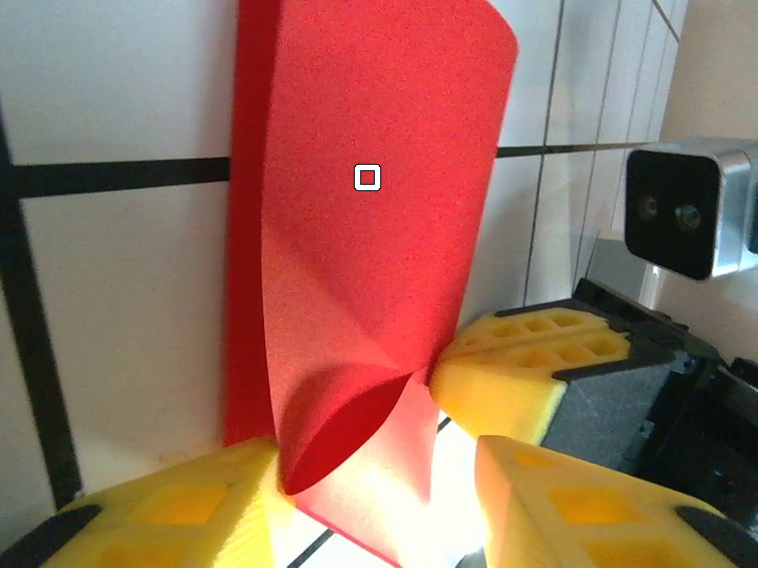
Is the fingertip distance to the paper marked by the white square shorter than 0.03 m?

no

